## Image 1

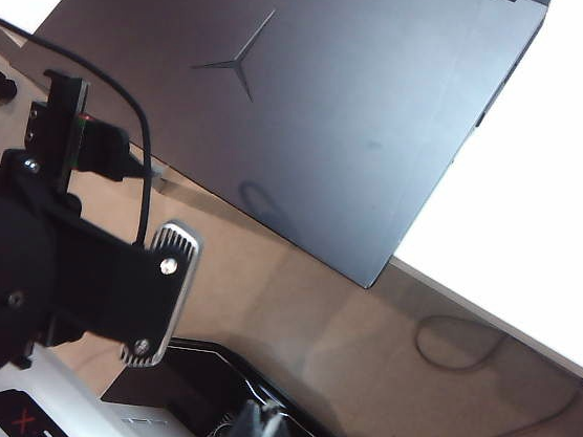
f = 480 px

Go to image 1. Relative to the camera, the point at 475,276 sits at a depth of 31.4 centimetres.
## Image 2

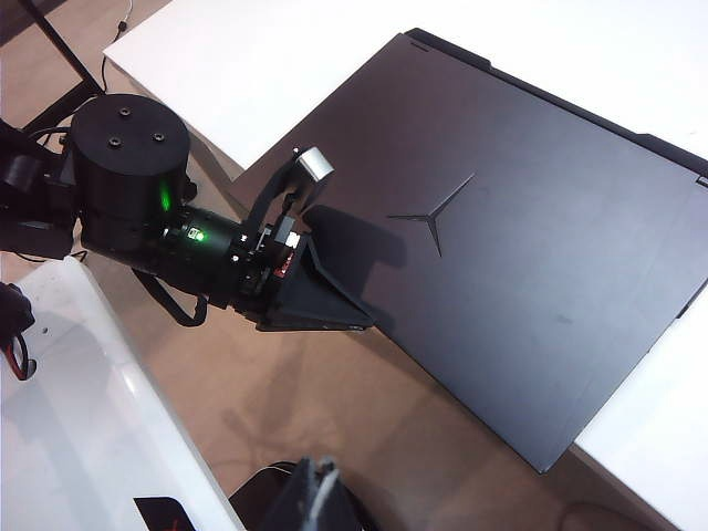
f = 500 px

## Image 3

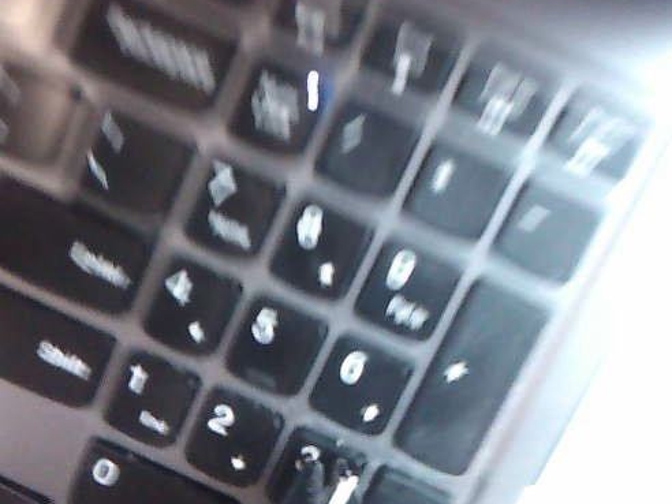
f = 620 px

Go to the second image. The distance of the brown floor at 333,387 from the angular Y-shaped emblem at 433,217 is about 82.1 centimetres.
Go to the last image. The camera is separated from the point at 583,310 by 9.7 centimetres.
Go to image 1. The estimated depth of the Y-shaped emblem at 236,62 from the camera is 37.0 centimetres.
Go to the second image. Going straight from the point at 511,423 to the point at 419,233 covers 15.7 centimetres.
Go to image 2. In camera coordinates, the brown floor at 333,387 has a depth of 115.2 centimetres.
